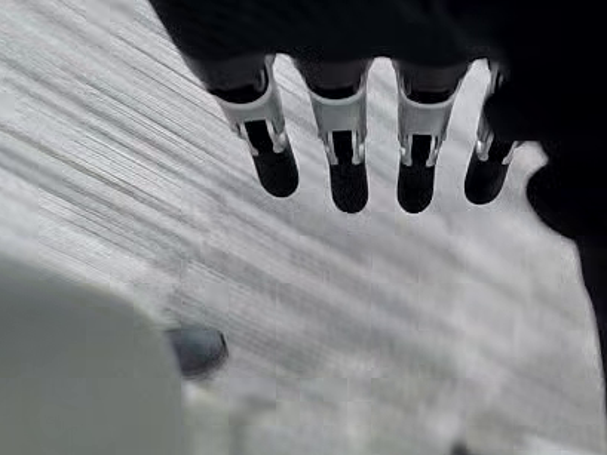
**Question:** camera to the spot at x=103, y=258 distance pls
Use a full sentence.
**Answer:** Along the camera's viewing axis, the spot at x=103, y=258 is 55.8 cm out.

**Question:** camera to the spot at x=494, y=322 distance pls
Use a full sentence.
**Answer:** Along the camera's viewing axis, the spot at x=494, y=322 is 62.1 cm out.

**Question:** camera to the spot at x=106, y=268 distance pls
Use a full sentence.
**Answer:** Along the camera's viewing axis, the spot at x=106, y=268 is 55.6 cm out.

**Question:** camera to the spot at x=336, y=165 distance pls
Use a full sentence.
**Answer:** Along the camera's viewing axis, the spot at x=336, y=165 is 17.6 cm out.

